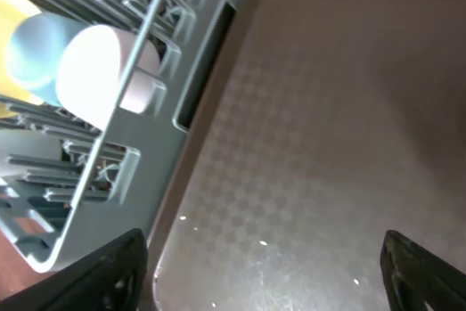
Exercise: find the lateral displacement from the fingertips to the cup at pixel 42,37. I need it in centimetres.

26.2 to the left

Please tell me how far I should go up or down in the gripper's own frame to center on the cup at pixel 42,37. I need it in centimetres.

5.0 up

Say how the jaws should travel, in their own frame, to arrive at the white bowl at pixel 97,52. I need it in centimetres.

16.6 to the left, 4.0 up and 23.2 forward

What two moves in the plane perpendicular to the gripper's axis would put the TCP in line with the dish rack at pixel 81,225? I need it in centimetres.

16.2 to the left and 9.9 down

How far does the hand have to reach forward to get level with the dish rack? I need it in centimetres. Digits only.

13.4

